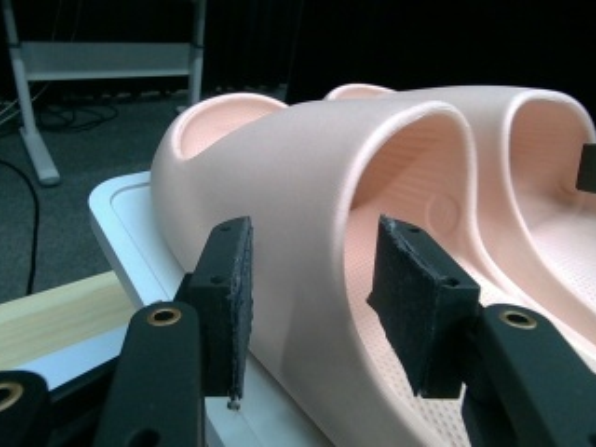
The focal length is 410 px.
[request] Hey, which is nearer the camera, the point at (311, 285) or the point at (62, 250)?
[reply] the point at (311, 285)
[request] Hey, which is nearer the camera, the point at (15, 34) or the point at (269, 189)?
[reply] the point at (269, 189)
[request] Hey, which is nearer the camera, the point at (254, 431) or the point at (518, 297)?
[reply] the point at (254, 431)
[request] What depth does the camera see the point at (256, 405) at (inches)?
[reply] about 4.9 in
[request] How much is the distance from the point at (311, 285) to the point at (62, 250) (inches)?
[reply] about 53.8 in
